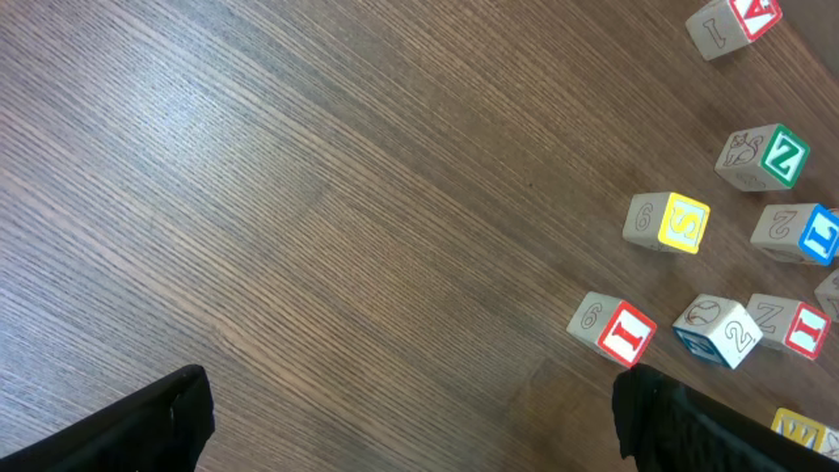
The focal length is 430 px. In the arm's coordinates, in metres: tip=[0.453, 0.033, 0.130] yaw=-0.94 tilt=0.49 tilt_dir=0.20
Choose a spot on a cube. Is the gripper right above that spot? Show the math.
Cube: pixel (734, 25)
Where the gripper would land: (362, 294)
Gap right in the image ≈ 0.217 m
Gap up in the image ≈ 0.162 m
Image right, in the arm's axes = (cos(yaw), sin(yaw)) = (cos(-0.94), sin(-0.94)) = (0.590, -0.808)
Image up, in the arm's axes = (-sin(yaw), cos(yaw)) = (0.808, 0.590)
Move = gap right × image right + gap up × image up = 0.217 × (0.590, -0.808) + 0.162 × (0.808, 0.590) = (0.259, -0.080) m
Goal = tip + move = (0.453, 0.033) + (0.259, -0.080) = (0.712, -0.047) m
Distance to move = √(0.259² + (-0.080)²) = 0.271 m
Lined up (within 0.02 m)? 0.271 ≥ 0.02, so no
